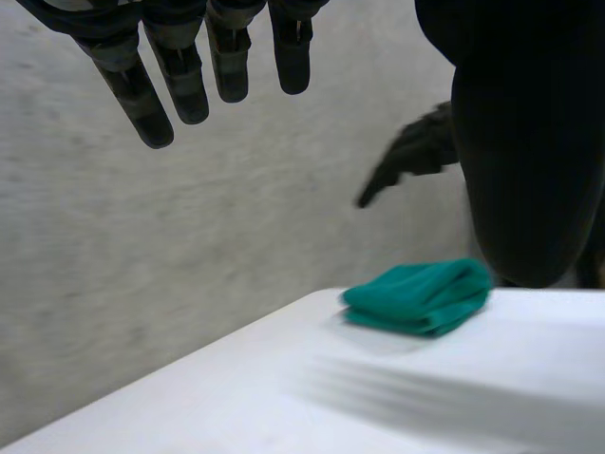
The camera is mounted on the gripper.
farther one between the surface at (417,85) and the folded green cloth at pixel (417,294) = surface at (417,85)
